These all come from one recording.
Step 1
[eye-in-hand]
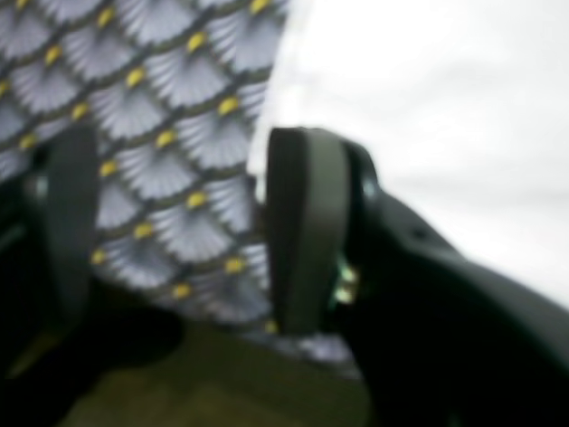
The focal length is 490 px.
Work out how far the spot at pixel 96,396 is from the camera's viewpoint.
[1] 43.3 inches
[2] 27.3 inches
[1] 43.3 inches
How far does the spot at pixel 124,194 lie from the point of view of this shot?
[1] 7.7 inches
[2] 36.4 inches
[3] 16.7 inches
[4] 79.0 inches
[1] 7.7 inches
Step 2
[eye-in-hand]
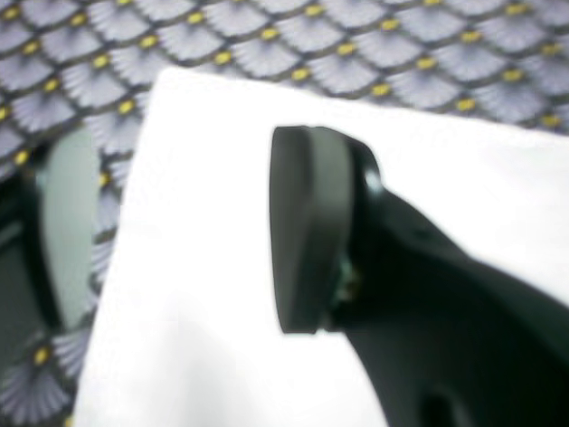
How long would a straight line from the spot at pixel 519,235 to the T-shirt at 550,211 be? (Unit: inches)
0.8 inches
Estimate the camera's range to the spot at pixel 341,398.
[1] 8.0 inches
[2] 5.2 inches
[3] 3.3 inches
[1] 8.0 inches
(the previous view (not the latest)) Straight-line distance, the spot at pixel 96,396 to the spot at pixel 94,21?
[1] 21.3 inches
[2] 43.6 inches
[2] 43.6 inches
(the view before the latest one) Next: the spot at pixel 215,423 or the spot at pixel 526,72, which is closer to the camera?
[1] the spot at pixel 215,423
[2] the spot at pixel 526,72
[2] the spot at pixel 526,72
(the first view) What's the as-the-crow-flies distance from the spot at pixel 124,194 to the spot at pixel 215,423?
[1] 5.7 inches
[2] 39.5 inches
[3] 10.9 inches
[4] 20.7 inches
[2] 39.5 inches
